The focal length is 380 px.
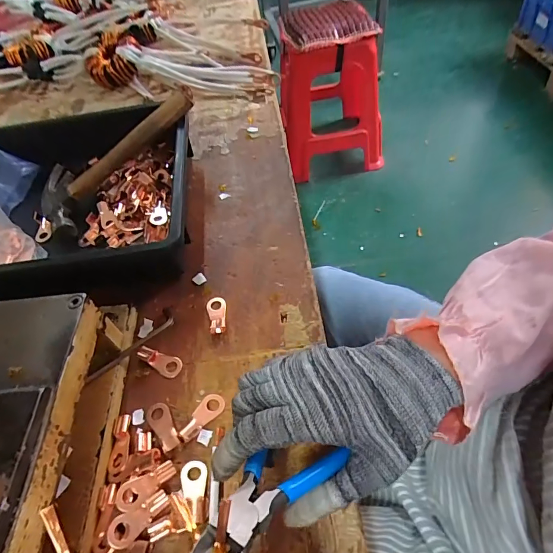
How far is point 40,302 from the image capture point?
0.946ft

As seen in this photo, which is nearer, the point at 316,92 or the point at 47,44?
the point at 47,44

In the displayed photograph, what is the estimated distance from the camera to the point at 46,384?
0.245m

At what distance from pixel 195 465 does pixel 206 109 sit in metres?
0.499

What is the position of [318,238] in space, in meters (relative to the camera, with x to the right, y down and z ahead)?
(0.142, -0.128, 1.298)

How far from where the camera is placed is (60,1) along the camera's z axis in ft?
2.480

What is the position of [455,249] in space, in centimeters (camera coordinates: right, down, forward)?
(55.1, -8.3, 118.1)

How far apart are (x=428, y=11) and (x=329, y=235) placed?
1.155 m

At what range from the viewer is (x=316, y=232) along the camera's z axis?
4.320ft

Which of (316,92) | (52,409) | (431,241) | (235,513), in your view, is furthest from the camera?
(316,92)

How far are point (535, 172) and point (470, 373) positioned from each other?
4.241ft

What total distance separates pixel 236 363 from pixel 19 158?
39.9cm

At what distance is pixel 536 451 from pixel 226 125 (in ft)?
1.683

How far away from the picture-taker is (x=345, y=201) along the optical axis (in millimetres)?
1347

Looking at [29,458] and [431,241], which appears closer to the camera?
[29,458]

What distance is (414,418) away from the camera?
0.707 ft

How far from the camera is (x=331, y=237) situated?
129.2 centimetres

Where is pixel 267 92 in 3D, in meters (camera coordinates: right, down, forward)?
(-0.013, -0.278, 0.580)

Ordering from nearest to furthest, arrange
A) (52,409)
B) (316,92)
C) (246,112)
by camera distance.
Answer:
(52,409) → (246,112) → (316,92)

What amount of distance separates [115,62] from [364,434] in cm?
67.5

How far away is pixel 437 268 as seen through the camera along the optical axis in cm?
114.6

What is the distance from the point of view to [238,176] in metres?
0.484
